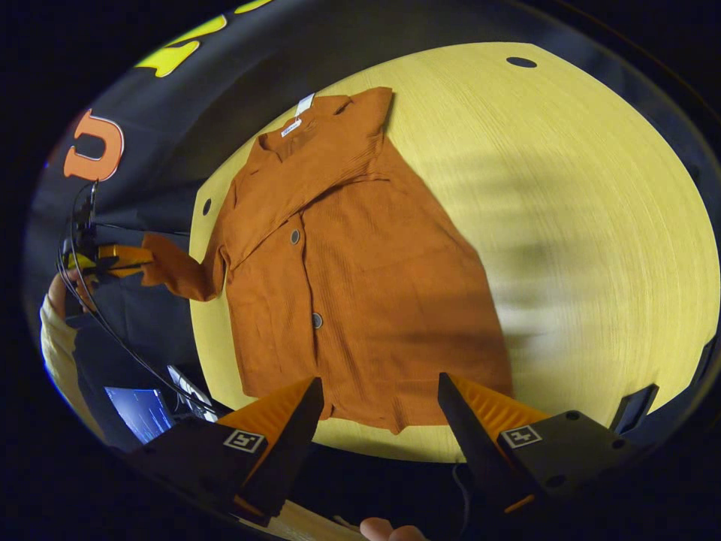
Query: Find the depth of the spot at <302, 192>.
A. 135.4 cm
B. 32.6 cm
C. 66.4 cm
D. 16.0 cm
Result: B.
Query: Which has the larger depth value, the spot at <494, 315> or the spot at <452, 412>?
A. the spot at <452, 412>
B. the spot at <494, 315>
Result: B.
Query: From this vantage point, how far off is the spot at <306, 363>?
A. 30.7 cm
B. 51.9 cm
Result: A.
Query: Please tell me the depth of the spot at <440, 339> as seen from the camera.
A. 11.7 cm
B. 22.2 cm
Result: B.
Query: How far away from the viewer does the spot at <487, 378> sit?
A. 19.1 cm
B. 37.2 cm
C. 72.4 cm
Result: A.
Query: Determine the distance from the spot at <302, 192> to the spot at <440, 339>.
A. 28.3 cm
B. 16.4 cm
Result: A.
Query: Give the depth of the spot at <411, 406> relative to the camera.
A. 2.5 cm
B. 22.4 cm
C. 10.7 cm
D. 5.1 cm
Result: B.
